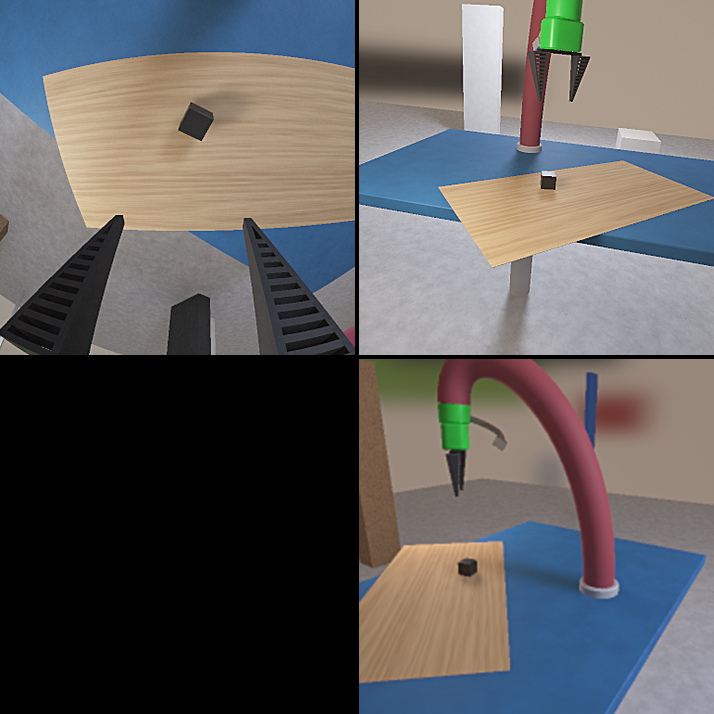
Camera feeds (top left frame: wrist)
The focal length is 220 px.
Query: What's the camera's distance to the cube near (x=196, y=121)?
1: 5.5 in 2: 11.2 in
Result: 2
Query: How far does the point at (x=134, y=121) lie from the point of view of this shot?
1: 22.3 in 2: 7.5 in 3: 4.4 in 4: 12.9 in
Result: 4
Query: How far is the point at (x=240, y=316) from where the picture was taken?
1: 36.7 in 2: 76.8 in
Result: 2
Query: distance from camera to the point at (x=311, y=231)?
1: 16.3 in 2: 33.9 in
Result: 1
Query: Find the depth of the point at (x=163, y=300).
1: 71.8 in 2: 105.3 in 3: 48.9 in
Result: 1
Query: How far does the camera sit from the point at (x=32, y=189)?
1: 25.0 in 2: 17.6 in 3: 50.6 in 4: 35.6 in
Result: 3
